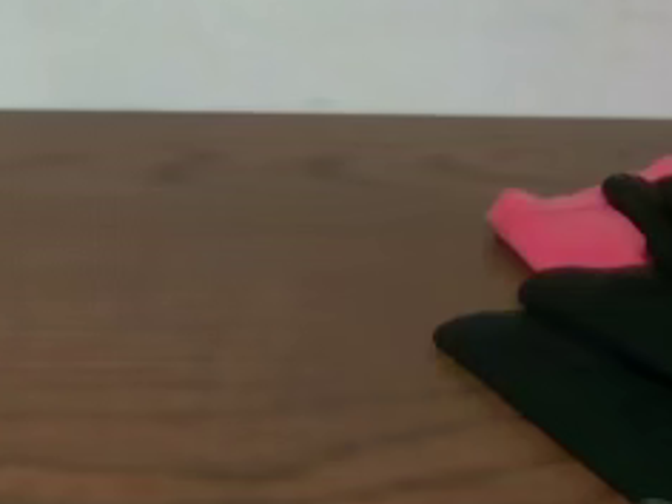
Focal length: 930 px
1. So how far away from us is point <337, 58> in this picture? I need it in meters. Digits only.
0.593
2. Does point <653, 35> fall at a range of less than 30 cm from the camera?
No
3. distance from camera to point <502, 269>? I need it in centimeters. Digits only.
48.0
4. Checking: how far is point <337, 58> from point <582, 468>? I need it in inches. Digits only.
12.5
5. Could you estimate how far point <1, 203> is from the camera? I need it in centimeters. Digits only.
48.1
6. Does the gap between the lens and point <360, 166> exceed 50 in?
No
